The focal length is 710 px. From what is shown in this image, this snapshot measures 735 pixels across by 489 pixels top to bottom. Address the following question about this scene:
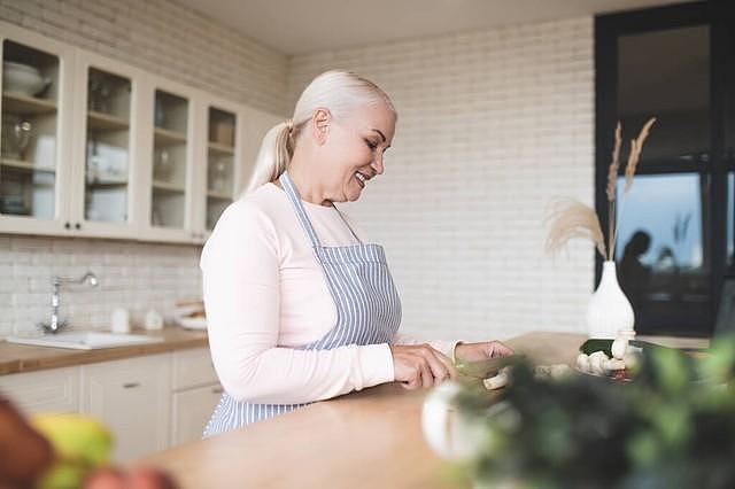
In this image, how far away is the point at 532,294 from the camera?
4.79 m

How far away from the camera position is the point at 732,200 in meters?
4.37

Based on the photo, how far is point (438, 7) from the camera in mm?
4586

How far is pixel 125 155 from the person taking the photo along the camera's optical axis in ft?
12.3

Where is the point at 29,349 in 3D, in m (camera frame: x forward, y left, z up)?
(3.10, 1.48, -0.46)

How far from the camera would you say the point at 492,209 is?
494 centimetres

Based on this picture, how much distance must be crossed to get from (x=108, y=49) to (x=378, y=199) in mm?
2194

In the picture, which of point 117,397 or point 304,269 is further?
point 117,397

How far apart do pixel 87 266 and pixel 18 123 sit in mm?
957

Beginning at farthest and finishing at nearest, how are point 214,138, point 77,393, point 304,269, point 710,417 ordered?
point 214,138, point 77,393, point 304,269, point 710,417

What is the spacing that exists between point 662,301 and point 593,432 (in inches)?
170

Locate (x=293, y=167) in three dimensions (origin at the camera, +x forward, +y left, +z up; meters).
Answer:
(1.91, 0.20, 0.21)

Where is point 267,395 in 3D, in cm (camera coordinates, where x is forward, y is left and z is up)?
(152, 22, -33)

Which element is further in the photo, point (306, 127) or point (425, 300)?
point (425, 300)

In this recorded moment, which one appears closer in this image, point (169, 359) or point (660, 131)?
point (169, 359)

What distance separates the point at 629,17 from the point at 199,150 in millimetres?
2904

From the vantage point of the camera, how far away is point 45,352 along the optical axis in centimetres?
298

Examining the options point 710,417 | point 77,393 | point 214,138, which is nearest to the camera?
point 710,417

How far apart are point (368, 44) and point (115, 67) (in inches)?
89.5

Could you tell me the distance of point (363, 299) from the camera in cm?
177

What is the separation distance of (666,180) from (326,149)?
3.40 metres

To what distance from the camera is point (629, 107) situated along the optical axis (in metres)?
4.66

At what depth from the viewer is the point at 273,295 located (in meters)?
1.56
